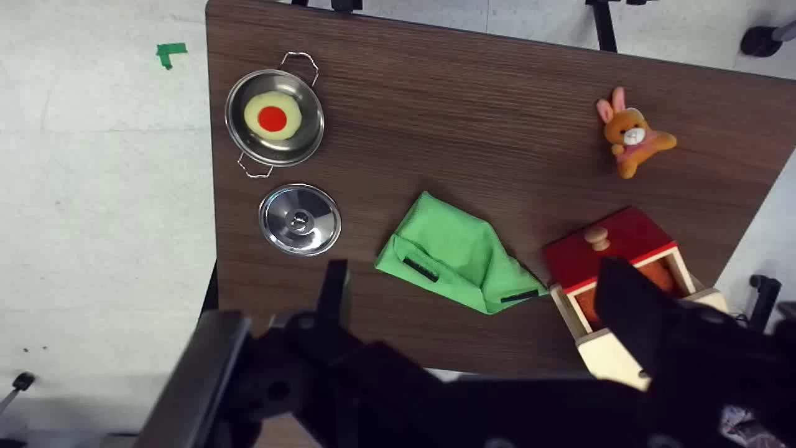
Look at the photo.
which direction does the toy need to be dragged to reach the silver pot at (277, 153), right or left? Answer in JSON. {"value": "left"}
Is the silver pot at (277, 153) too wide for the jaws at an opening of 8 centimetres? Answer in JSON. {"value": true}
